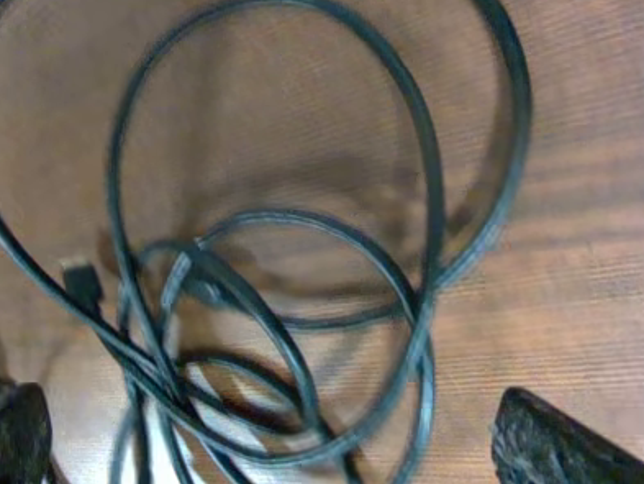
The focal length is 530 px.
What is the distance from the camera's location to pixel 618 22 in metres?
0.155

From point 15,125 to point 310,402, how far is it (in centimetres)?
21.3

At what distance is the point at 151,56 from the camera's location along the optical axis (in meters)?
0.226

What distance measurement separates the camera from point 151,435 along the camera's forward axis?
252 mm

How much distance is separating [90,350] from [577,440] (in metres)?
0.244

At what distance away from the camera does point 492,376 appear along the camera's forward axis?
7.16 inches

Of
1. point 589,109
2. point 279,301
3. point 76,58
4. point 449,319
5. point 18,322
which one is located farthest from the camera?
point 18,322

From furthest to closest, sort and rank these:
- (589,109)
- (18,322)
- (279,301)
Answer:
(18,322) > (279,301) > (589,109)

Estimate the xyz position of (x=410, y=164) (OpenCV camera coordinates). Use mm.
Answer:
(30, -26, 184)

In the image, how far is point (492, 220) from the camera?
6.91 inches

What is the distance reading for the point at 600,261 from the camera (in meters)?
0.165

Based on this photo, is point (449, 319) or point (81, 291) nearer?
point (449, 319)

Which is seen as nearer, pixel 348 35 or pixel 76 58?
pixel 348 35

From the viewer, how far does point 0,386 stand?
30.2 centimetres

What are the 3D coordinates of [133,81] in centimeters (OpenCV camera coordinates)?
(-8.5, -7.3, 23.2)

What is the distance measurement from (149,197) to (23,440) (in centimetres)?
16.3

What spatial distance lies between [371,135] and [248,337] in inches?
3.80

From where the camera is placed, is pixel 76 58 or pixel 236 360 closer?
pixel 236 360

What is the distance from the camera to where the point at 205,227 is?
22.5 cm

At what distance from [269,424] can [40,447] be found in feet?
0.460

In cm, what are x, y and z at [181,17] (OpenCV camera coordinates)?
(-6.0, -9.5, 21.7)

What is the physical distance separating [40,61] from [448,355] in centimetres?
23.8

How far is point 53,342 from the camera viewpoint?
27.7 cm
